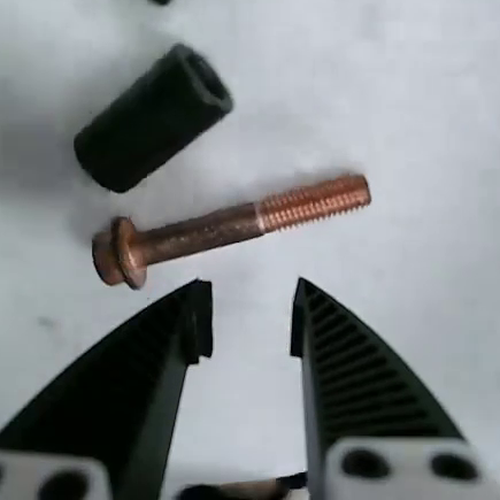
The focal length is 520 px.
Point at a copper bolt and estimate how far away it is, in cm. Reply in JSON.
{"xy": [125, 252], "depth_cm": 14.7}
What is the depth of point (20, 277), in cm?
16.3
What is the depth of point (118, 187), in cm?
13.0
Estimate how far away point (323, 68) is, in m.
0.127
